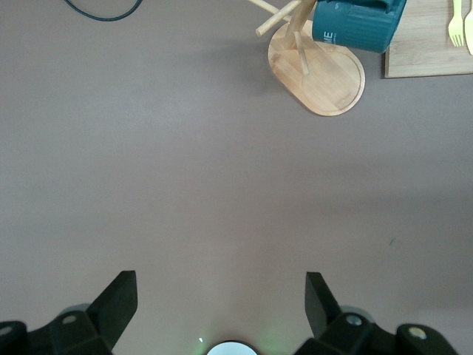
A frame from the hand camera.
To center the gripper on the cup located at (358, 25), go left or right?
right

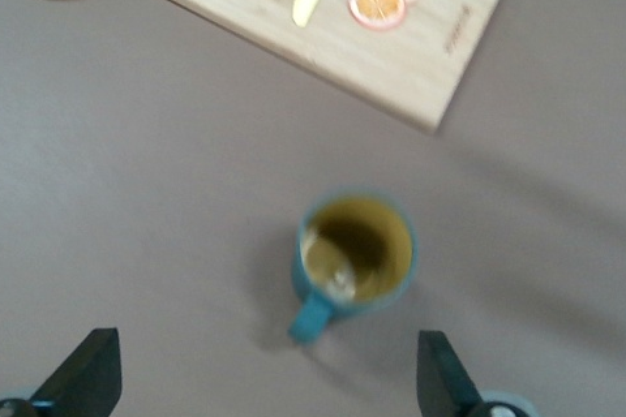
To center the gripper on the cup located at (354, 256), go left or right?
right

